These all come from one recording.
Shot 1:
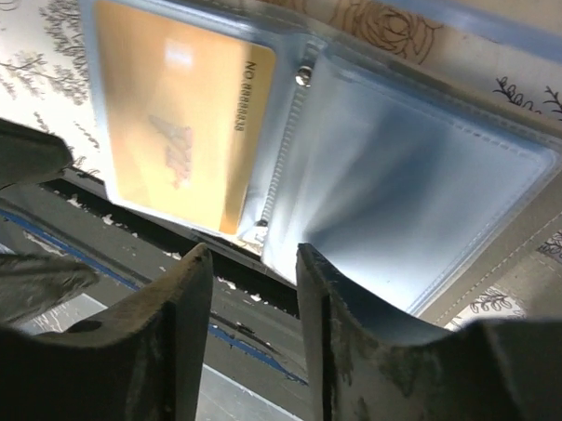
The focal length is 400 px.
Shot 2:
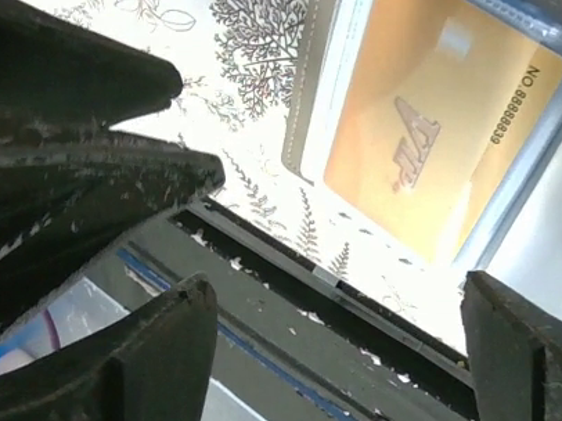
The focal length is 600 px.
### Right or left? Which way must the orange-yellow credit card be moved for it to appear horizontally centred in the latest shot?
Left.

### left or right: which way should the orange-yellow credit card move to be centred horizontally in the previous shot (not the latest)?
Right.

